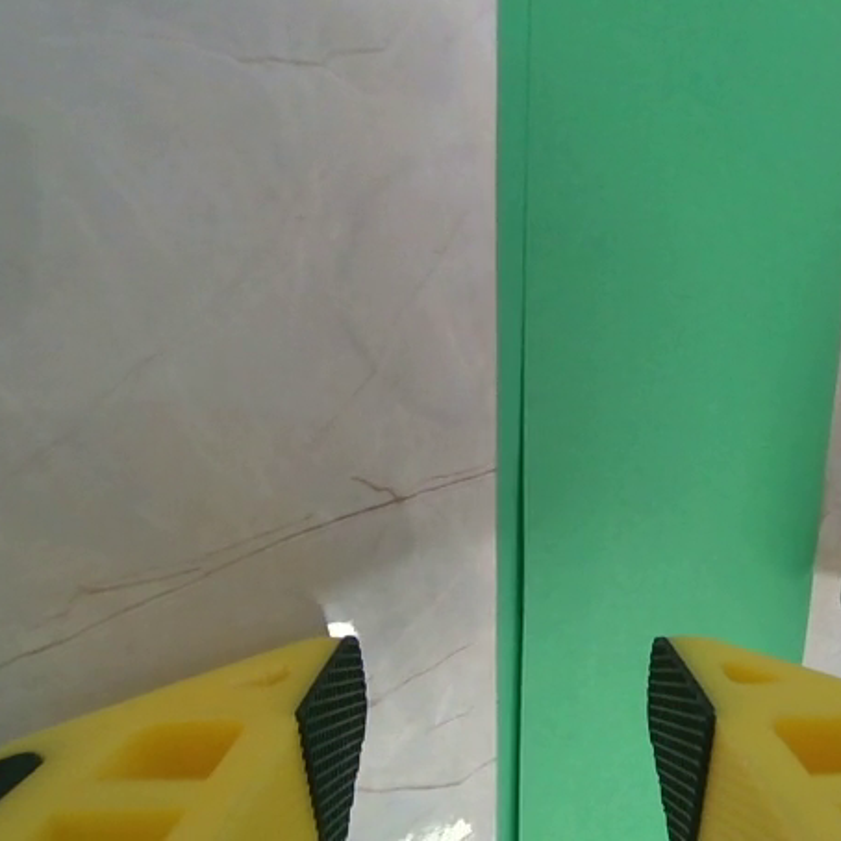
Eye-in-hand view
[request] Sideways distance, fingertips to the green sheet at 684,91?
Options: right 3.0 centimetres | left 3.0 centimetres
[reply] right 3.0 centimetres
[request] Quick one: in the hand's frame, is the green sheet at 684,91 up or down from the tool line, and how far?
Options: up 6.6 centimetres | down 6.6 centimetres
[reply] up 6.6 centimetres
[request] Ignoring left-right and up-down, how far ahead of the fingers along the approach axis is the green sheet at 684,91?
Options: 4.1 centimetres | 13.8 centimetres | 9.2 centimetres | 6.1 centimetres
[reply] 6.1 centimetres
